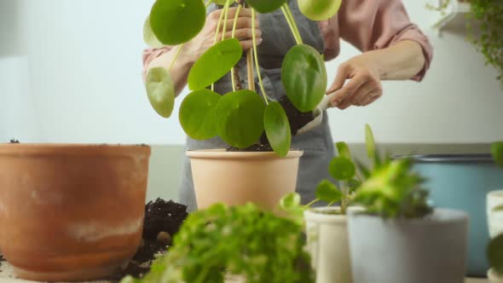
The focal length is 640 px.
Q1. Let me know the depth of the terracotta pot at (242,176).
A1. Close to 94.7 cm.

